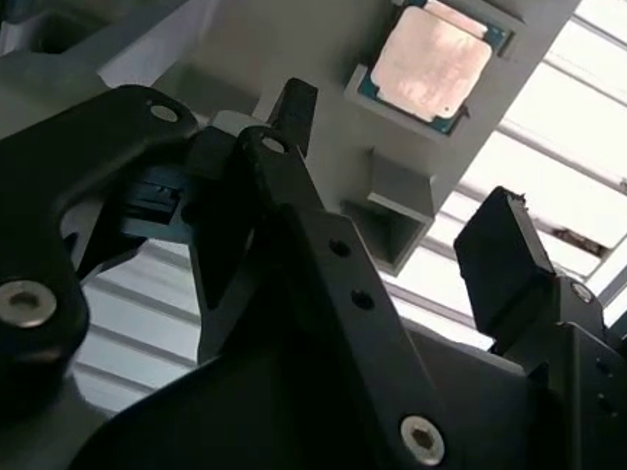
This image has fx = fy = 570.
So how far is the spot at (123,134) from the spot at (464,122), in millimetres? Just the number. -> 193
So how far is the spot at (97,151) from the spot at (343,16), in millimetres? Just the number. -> 183
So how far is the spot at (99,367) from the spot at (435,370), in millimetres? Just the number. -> 366
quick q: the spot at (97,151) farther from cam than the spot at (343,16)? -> No
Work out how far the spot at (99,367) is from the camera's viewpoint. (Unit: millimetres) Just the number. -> 404
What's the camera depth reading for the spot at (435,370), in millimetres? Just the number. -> 83
